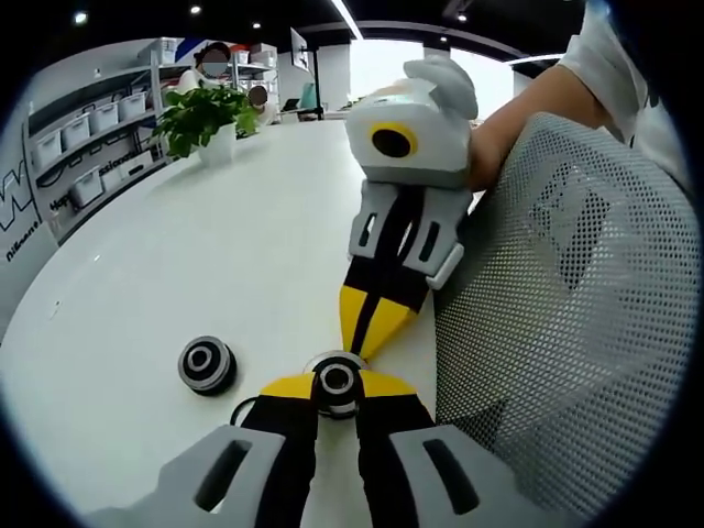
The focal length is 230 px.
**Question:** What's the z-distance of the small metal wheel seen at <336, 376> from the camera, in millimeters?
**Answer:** 132 millimeters.

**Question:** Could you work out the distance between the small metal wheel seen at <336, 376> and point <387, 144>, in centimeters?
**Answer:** 13.6 centimeters.

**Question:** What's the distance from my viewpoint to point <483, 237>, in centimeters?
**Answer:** 18.3 centimeters.

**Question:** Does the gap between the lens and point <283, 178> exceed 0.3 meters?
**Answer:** Yes.

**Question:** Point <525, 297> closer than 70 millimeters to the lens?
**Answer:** No.

